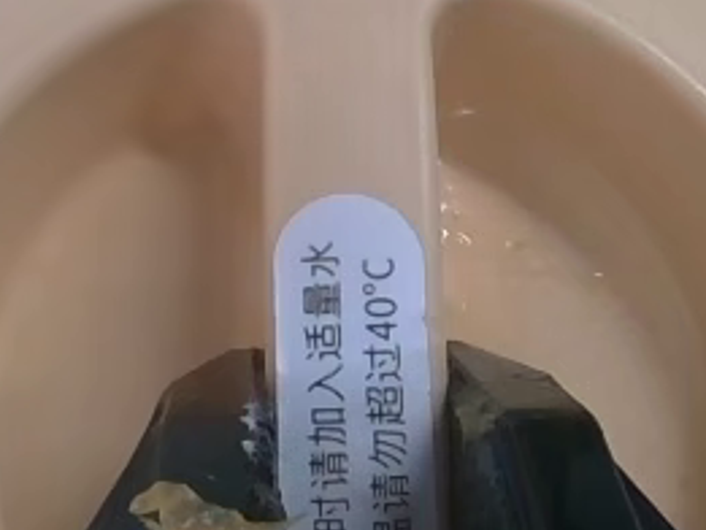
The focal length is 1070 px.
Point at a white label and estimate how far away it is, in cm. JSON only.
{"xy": [358, 463], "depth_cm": 8.9}
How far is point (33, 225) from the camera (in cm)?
12.3
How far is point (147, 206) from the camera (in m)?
0.126
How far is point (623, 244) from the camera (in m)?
0.124
